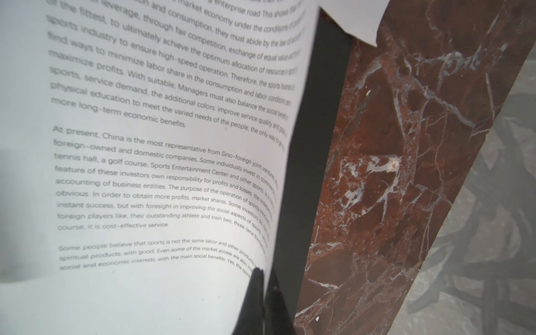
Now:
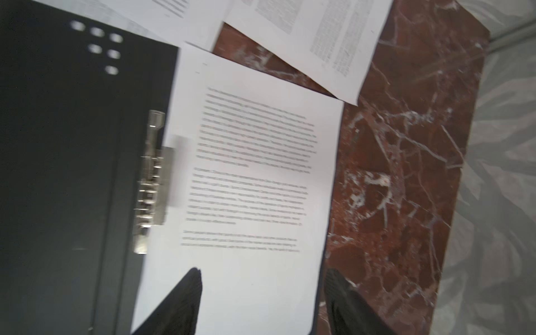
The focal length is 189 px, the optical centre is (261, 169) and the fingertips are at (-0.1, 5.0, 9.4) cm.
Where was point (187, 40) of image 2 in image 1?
out of view
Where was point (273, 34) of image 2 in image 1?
out of view
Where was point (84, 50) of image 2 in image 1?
out of view
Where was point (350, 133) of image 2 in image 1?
[356, 98]
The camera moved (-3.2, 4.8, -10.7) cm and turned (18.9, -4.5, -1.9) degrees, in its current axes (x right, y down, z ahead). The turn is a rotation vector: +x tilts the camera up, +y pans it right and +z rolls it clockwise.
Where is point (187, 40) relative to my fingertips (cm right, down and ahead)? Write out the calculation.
In image 1: out of view, so can't triangulate
Depth ≈ 20.2 cm
Right of the camera ≈ -7.9 cm
Down from the camera ≈ -12.9 cm
From the fingertips = (right, down, depth) - fingertips = (-7.9, -12.9, 20.2) - (-0.1, 5.0, 9.4) = (-7.8, -17.9, 10.8) cm
Between the fingers? no
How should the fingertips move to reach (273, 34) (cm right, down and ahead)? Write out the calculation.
In image 1: out of view, so can't triangulate
Depth ≈ 23.1 cm
Right of the camera ≈ 1.5 cm
Down from the camera ≈ -15.5 cm
From the fingertips = (right, down, depth) - fingertips = (1.5, -15.5, 23.1) - (-0.1, 5.0, 9.4) = (1.6, -20.5, 13.7) cm
Between the fingers? no
